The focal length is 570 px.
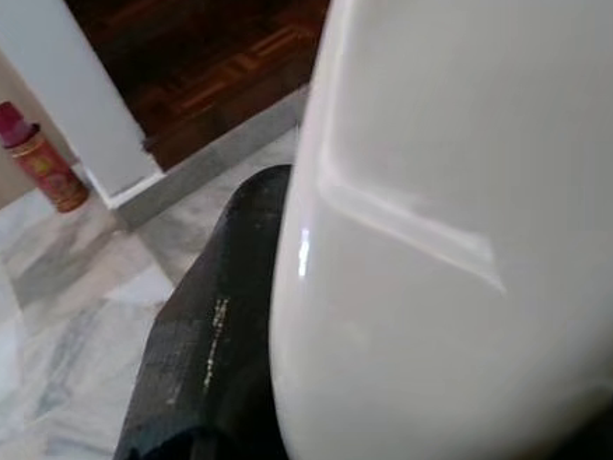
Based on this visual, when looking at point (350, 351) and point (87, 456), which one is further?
point (87, 456)

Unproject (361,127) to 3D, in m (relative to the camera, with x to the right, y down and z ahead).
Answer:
(0.007, -0.012, 0.069)

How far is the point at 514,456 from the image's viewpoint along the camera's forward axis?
0.214 feet

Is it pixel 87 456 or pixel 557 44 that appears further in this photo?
pixel 87 456

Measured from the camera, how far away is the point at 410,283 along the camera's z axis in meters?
0.07

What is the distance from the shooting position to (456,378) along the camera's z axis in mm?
64

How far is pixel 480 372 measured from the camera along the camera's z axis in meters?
0.06

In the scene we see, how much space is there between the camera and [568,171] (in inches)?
2.37

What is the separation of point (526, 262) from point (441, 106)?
19mm

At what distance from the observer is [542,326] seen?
0.203 ft

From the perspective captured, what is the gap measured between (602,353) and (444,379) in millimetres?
17

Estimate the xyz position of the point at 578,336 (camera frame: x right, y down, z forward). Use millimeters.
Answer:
(29, 11, 61)

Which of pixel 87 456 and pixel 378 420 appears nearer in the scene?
pixel 378 420

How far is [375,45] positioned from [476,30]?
12 millimetres

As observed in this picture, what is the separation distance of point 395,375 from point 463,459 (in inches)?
0.46

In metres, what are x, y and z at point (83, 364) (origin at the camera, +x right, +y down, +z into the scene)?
(-0.428, 0.257, 1.099)

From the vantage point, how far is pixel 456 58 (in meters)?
0.06

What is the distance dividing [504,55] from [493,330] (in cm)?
3.0

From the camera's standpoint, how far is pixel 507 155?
0.06m

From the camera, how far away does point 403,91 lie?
0.07m
